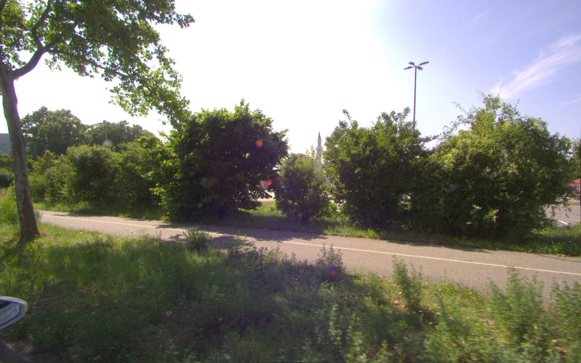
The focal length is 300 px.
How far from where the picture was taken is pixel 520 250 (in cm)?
704

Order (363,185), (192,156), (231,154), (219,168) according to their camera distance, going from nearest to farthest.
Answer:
(363,185) → (192,156) → (219,168) → (231,154)

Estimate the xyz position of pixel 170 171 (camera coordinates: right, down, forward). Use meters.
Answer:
(-5.59, -0.69, 13.78)

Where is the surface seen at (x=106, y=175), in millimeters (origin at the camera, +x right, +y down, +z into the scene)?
(-11583, -710, 18680)

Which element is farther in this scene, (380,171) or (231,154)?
(231,154)

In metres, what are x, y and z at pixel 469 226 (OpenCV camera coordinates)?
(4.98, 1.05, 8.29)

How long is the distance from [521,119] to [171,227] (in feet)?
38.0

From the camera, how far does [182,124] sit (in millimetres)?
13317

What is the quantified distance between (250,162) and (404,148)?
6908 millimetres

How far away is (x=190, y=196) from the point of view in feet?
42.8

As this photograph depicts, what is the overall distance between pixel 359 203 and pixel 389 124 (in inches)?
113

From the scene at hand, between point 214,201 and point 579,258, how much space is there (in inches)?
460

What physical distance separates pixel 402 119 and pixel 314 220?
15.1 ft

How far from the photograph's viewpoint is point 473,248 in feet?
24.6

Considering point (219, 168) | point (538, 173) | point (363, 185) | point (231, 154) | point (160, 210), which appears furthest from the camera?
point (160, 210)

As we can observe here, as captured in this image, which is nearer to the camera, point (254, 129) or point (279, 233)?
point (279, 233)

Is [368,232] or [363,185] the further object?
[363,185]

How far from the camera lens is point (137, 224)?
40.0 ft

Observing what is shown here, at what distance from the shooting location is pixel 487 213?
7.94 meters

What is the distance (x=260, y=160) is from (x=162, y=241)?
6705mm

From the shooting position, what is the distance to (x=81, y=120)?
3120 inches

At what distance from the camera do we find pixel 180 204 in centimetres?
1252

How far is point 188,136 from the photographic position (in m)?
12.6
